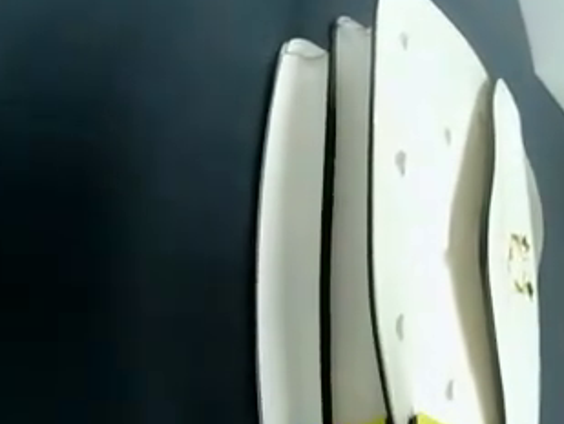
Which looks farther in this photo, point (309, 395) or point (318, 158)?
point (318, 158)

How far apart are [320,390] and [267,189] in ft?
0.250

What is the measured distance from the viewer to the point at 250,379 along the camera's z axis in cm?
12.9

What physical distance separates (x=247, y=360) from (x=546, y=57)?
48.1 centimetres

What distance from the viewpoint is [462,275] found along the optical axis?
0.414 ft

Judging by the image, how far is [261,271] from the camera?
0.142 meters

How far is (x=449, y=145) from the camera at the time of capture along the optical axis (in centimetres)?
13.5

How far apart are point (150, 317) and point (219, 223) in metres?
0.040

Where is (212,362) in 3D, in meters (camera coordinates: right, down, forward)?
(-0.026, 0.049, 0.123)

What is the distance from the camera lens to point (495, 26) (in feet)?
1.105

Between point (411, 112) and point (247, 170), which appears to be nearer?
point (411, 112)

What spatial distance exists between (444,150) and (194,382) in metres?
0.119

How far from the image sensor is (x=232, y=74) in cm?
15.3

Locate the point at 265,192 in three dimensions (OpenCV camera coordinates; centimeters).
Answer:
(-0.6, -0.7, 14.9)

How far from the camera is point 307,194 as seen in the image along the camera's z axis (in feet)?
0.479

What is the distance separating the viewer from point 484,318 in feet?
0.423
